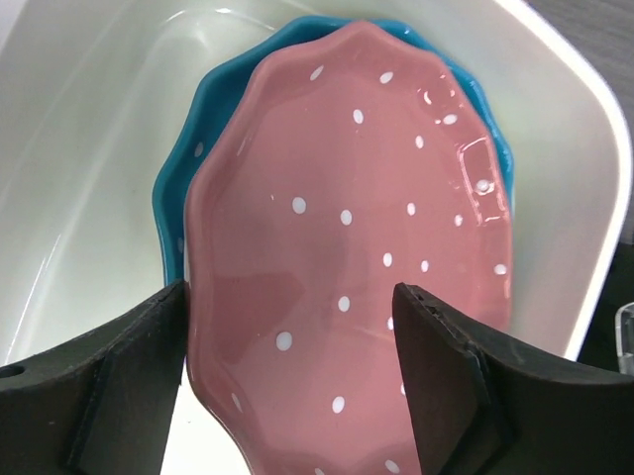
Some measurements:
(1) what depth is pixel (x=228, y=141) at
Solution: About 5.5 in
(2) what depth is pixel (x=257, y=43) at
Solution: About 8.9 in
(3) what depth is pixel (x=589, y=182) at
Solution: About 8.8 in
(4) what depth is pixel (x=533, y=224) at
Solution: About 9.7 in
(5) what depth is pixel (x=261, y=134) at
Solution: About 5.9 in
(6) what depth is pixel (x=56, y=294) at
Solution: About 8.3 in
